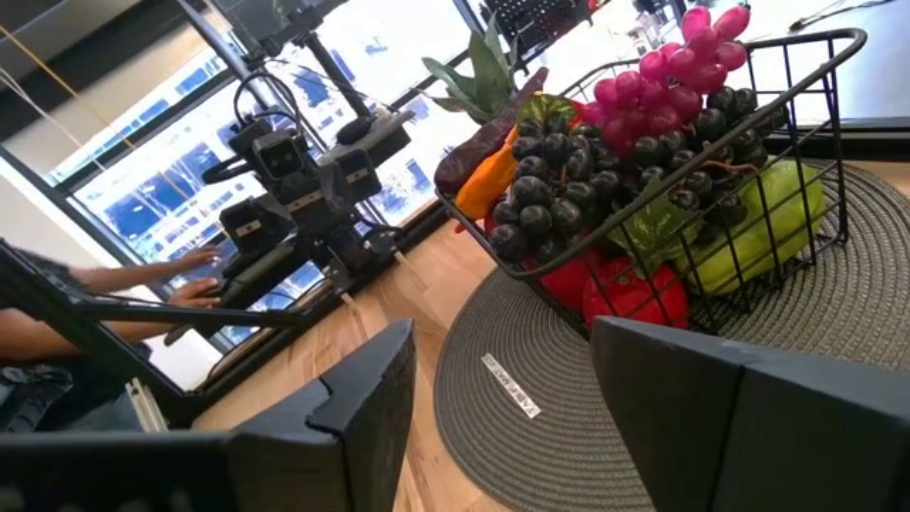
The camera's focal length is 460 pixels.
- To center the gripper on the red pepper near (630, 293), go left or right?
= right
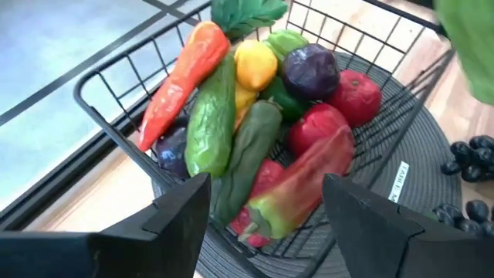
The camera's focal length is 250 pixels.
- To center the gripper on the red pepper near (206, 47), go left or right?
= left
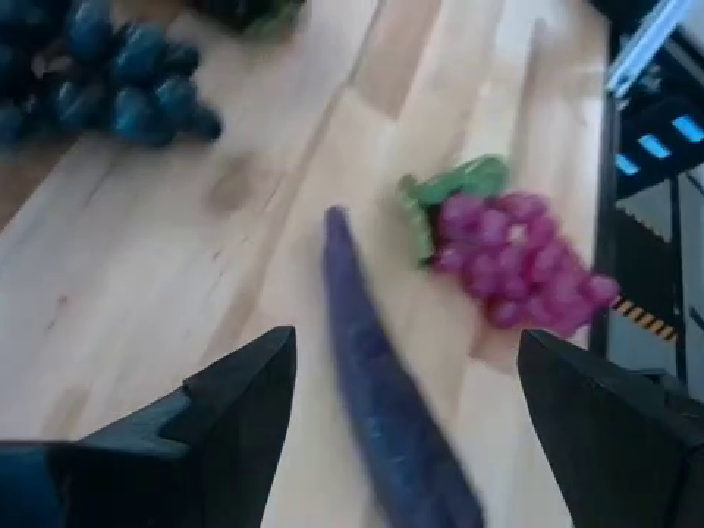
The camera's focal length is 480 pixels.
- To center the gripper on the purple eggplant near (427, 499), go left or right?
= right
